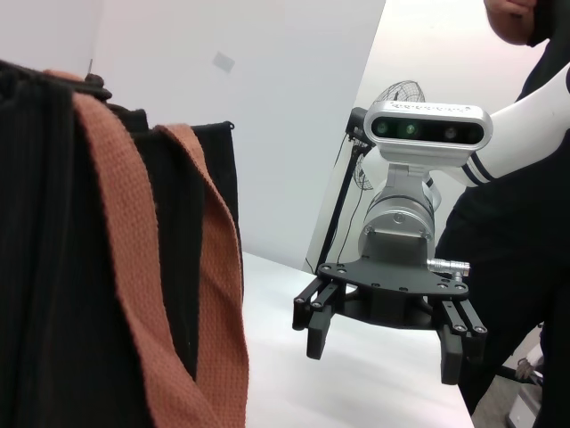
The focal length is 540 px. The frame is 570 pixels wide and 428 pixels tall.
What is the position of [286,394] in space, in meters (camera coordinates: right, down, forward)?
(0.006, 0.138, 0.422)

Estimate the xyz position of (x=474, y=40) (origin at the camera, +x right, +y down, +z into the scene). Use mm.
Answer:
(636, -574, 1787)

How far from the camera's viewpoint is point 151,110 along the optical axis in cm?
79.2

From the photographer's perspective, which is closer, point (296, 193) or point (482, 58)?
point (296, 193)

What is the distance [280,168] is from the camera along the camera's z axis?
2.609 ft

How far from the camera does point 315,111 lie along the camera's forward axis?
77.5 centimetres

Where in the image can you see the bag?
(45,294)

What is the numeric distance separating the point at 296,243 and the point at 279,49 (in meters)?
0.281

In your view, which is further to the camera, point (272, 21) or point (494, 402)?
point (494, 402)

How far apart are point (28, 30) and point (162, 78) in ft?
0.611

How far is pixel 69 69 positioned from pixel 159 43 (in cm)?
12.9

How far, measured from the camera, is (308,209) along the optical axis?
80.4cm

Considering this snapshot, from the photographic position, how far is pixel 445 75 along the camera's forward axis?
71.43 inches

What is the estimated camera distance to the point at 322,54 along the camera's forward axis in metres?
0.759

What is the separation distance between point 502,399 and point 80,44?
171.7 centimetres

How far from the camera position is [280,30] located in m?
0.757

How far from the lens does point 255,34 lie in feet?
2.494
